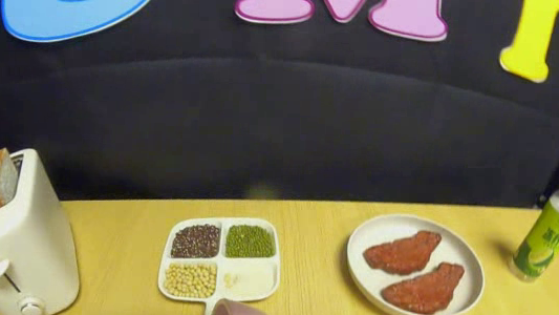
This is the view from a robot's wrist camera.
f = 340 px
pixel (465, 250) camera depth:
0.426 metres
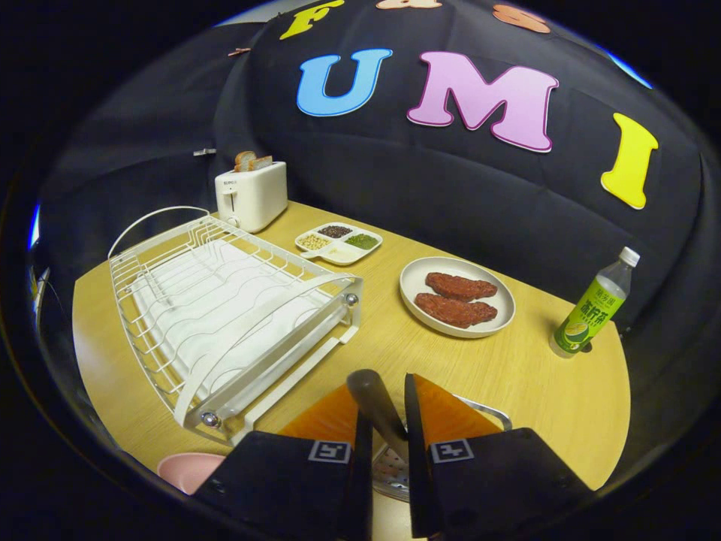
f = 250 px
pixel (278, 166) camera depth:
0.534 metres
